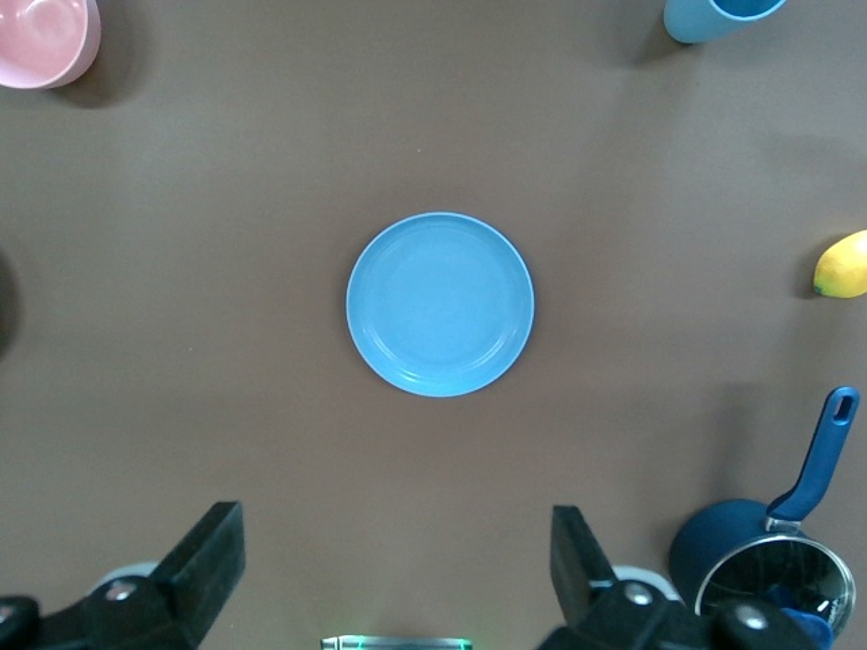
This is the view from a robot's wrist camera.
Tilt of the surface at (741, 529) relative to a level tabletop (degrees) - 85°
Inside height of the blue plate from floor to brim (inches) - 0.5 in
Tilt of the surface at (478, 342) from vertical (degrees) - 87°
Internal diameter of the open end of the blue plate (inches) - 7.3 in
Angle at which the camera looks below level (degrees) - 78°
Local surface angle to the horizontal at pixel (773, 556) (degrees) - 7°
